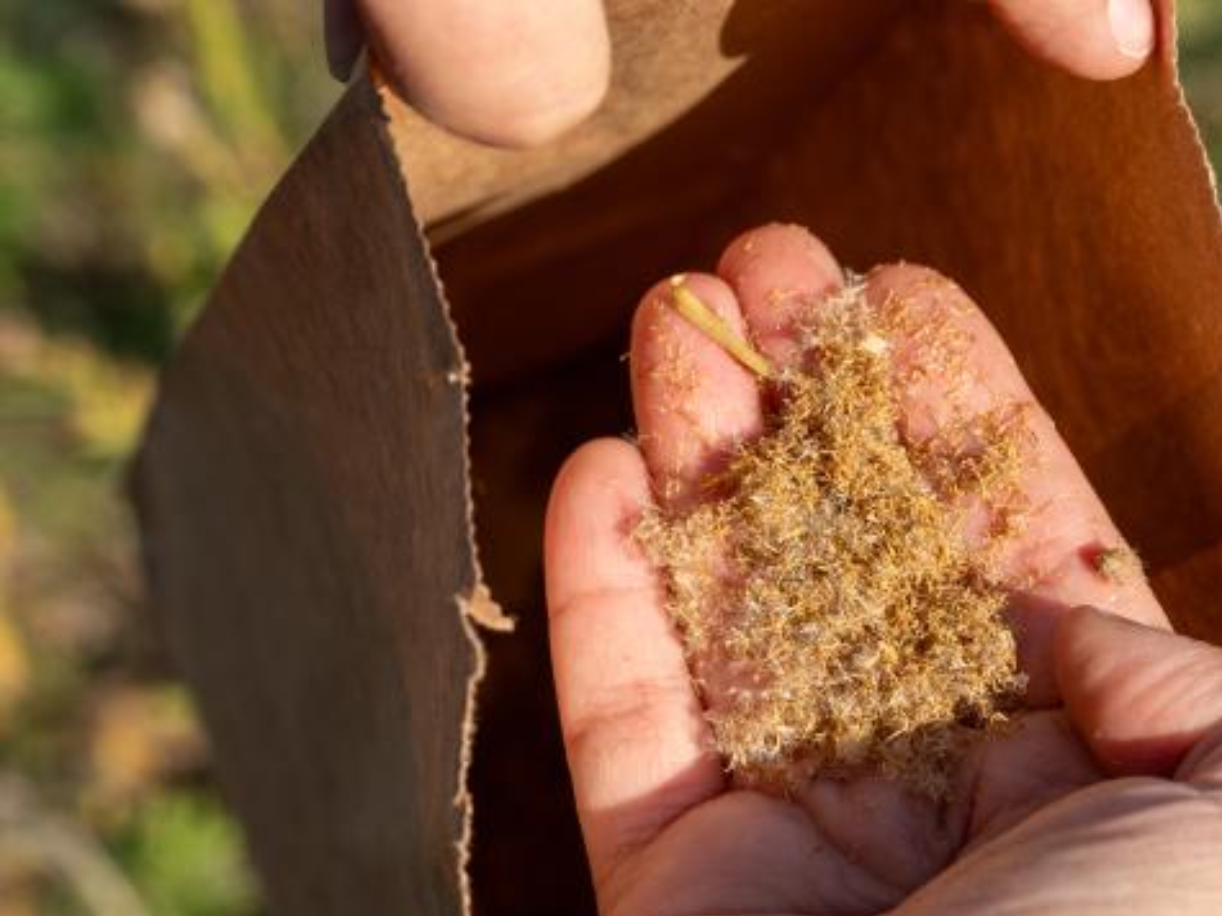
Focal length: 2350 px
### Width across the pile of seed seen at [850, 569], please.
Around 5.0 cm.

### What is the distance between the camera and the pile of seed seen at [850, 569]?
Around 32.9 cm.

